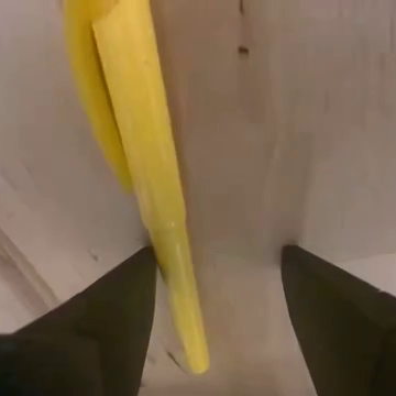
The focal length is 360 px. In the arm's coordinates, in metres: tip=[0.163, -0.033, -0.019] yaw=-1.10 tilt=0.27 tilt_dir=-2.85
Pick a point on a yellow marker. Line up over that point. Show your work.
Yellow marker: pixel (145, 165)
Going straight down, the gripper lands at: (223, 260)
Error right in the picture ≈ -0.020 m
Error up in the picture ≈ 0.038 m
Picture right, in the arm's axes = (cos(yaw), sin(yaw)) = (cos(-1.10), sin(-1.10)) = (0.454, -0.891)
Picture up, in the arm's axes = (-sin(yaw), cos(yaw)) = (0.891, 0.454)
Move = error right · picture right + error up · picture up = -0.020 · (0.454, -0.891) + 0.038 · (0.891, 0.454) = (0.025, 0.035) m
Goal = tip + move = (0.163, -0.033) + (0.025, 0.035) = (0.188, 0.002) m
Length of the move = √(0.025² + 0.035²) = 0.043 m
Lined up before moving (within 0.02 m)? 0.043 ≥ 0.02, so no
